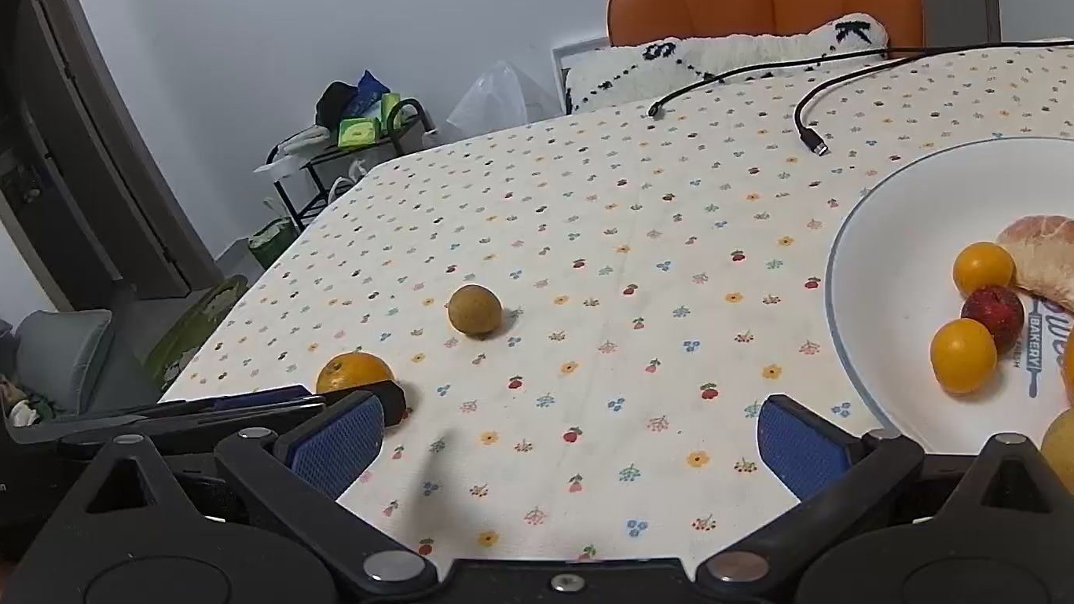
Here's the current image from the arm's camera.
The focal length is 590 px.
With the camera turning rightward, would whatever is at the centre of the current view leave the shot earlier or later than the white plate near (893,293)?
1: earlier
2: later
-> 1
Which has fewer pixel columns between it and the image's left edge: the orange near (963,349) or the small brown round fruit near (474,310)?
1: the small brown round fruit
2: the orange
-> 1
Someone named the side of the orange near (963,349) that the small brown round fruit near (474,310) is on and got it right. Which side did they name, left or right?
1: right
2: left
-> 2
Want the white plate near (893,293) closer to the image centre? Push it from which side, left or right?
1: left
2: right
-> 2
